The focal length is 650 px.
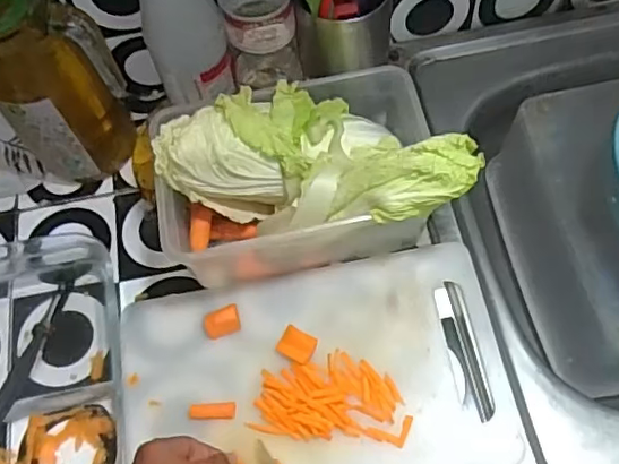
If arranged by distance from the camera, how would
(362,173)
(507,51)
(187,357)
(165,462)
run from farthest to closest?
(507,51), (187,357), (362,173), (165,462)

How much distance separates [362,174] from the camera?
1.657 ft

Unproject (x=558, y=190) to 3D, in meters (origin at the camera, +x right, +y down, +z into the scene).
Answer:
(0.225, -0.037, 0.584)

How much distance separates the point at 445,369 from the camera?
1.756 ft

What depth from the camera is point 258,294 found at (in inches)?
23.21

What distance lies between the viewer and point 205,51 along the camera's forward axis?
0.570 m

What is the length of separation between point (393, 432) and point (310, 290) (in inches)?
5.63

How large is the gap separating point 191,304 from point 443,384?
0.232 metres

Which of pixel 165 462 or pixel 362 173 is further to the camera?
pixel 362 173

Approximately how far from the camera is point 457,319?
57.1cm

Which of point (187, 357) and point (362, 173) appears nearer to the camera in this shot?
point (362, 173)

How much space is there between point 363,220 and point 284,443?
0.192m

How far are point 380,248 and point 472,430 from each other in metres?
0.183

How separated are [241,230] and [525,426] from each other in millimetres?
296

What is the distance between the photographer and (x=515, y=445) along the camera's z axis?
1.668 feet

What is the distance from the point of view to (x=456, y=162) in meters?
0.483

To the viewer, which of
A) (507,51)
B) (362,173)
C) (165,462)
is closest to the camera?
(165,462)

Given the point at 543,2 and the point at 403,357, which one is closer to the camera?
the point at 403,357

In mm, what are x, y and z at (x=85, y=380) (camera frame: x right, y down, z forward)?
(-194, 129, 562)

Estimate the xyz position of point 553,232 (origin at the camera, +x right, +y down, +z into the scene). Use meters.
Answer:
(0.219, 0.001, 0.579)

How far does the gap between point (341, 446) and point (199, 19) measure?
1.218 feet

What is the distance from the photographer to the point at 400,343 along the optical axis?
1.802ft

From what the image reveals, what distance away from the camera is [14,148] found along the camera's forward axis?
68.9 cm
